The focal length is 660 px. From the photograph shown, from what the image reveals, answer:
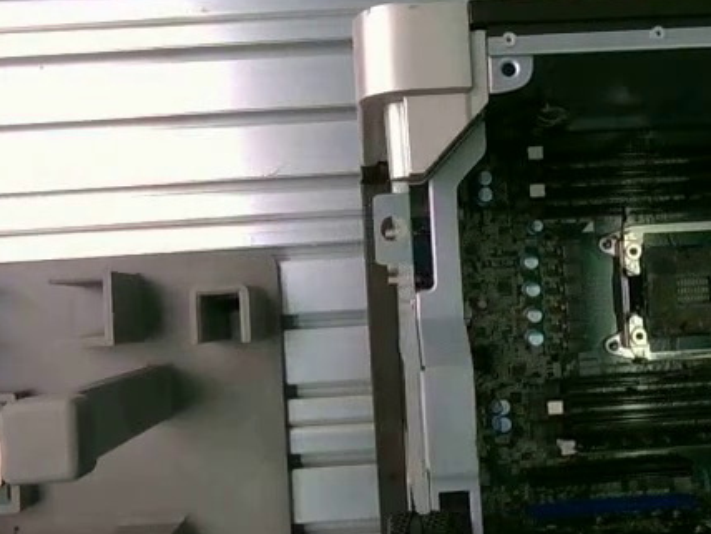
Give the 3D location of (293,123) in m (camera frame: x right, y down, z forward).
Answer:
(-0.036, -0.083, 0.386)

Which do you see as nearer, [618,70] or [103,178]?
[618,70]

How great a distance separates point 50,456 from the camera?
0.766 feet

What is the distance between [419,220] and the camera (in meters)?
0.228

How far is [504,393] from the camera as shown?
1.169 feet

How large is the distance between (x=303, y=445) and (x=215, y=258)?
4.62 inches

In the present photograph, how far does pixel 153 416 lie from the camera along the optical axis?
0.345 metres

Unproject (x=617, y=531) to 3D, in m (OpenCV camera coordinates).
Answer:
(0.129, 0.130, 0.314)

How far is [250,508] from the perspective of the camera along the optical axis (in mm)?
370

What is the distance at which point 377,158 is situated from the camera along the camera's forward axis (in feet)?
1.030

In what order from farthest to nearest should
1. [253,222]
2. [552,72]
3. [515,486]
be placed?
[253,222], [515,486], [552,72]

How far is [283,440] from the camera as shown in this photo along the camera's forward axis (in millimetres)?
372

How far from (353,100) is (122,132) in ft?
0.443

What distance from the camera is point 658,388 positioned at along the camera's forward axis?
0.354 metres

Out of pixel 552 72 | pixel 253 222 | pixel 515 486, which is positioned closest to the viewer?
pixel 552 72

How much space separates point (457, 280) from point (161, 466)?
23.2 centimetres

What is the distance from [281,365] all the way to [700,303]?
0.236 metres

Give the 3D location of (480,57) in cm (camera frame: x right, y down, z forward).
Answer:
(4.1, -6.9, 21.6)

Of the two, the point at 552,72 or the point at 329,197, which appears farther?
the point at 329,197

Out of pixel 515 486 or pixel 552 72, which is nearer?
pixel 552 72

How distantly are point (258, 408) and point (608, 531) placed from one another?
195 mm

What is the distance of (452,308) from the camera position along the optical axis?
0.224m

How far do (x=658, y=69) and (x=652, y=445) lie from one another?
20.9cm
